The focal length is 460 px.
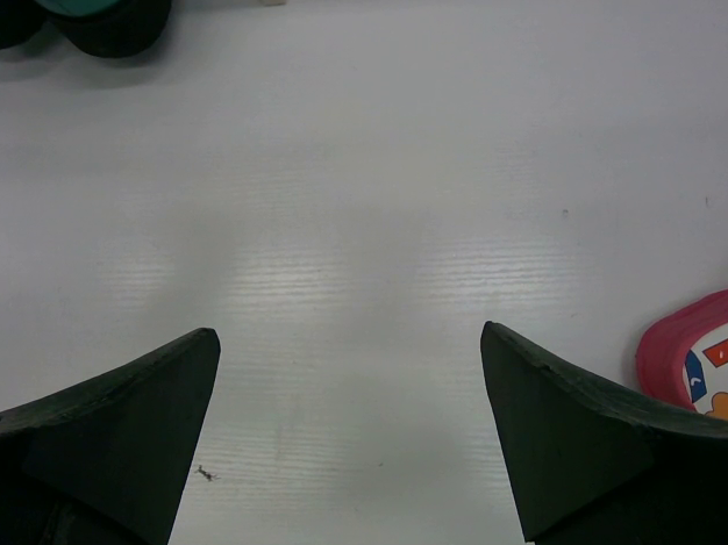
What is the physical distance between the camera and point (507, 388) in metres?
0.122

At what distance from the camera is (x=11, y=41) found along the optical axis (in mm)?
309

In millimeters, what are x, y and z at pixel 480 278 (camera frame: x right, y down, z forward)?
(77, 4, 301)

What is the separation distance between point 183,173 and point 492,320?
9.32 inches

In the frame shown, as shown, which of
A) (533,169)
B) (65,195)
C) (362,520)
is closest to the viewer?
(362,520)

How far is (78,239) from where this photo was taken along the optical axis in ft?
1.068

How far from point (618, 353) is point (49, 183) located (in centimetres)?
41.1

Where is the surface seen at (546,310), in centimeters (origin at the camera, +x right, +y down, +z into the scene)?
(11.7, 2.5, 29.5)

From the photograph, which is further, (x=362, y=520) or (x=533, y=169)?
(x=533, y=169)

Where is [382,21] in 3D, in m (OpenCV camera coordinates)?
(0.013, -0.182, 0.333)

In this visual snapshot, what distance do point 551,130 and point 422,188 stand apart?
0.317 ft

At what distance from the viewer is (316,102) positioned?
0.327 m

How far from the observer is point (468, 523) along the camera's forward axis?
0.918ft

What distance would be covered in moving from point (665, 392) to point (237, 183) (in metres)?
0.297

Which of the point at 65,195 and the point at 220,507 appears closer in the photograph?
the point at 220,507

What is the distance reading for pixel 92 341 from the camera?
12.37 inches

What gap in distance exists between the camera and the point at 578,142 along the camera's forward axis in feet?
1.015

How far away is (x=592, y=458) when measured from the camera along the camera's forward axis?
7.7 cm

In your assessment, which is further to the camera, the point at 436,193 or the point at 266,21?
the point at 266,21

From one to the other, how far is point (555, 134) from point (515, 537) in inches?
10.29

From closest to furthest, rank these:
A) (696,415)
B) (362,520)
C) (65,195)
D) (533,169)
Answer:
1. (696,415)
2. (362,520)
3. (533,169)
4. (65,195)

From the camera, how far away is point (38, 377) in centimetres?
31.3

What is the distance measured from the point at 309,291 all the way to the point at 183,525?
17.2cm
